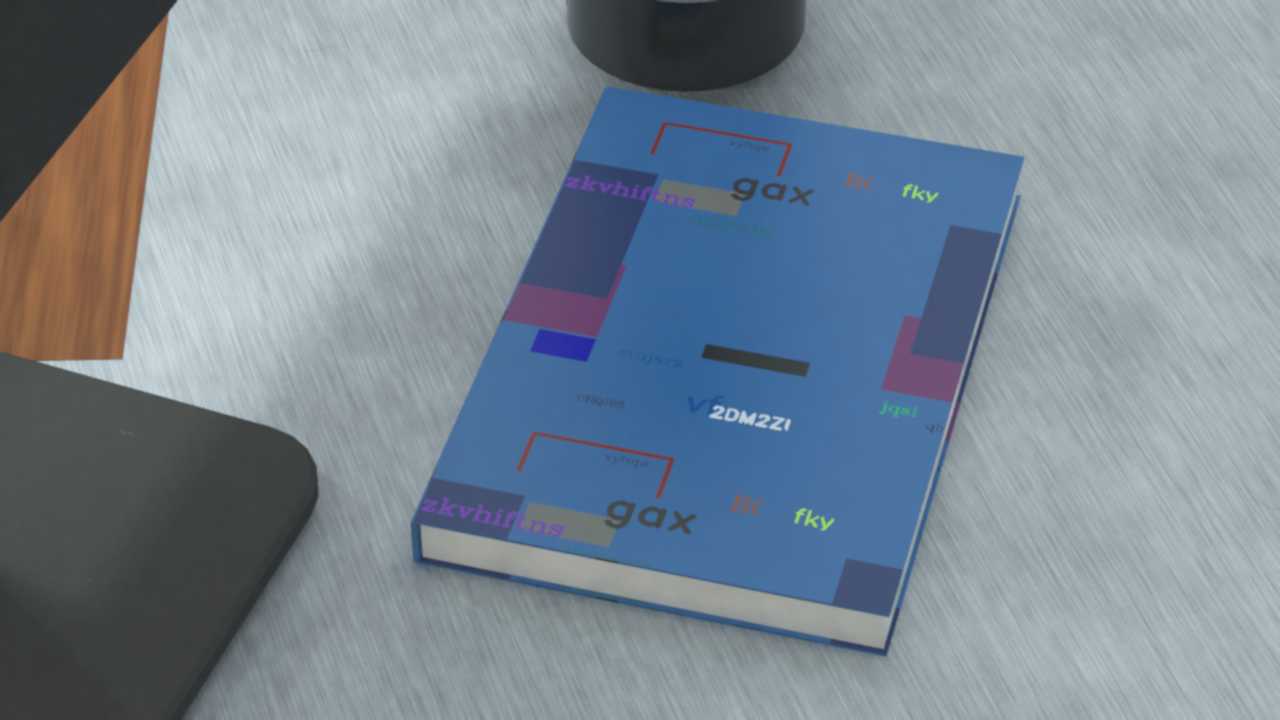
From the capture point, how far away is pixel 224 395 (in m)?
1.07

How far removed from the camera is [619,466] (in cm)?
102.3

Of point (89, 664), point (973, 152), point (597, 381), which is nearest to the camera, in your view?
point (89, 664)

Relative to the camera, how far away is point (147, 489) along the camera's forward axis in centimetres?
102.8

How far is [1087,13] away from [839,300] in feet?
0.67

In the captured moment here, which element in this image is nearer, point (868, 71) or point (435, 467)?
point (435, 467)

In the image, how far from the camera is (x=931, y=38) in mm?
1207

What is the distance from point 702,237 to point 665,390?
7.4 cm

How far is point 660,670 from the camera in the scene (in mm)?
987

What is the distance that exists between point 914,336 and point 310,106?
0.25m

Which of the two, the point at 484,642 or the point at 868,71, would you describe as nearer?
the point at 484,642

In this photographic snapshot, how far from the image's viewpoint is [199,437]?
1045 mm

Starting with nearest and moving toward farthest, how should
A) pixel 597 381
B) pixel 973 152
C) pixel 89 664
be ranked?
pixel 89 664
pixel 597 381
pixel 973 152

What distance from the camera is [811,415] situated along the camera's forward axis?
1039 millimetres

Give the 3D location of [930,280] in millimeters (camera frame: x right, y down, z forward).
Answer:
(95, -26, 1084)

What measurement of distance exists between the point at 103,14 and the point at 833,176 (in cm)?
26.5

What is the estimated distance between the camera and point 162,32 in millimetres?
1211

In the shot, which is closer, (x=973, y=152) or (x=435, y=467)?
(x=435, y=467)

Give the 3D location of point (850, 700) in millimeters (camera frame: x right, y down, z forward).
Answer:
(62, 101, 978)

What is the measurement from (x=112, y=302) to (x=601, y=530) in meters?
0.21

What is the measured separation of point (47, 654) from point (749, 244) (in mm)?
273

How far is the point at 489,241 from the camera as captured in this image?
112.7cm

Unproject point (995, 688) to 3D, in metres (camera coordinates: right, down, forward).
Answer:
(0.105, 0.097, 0.981)
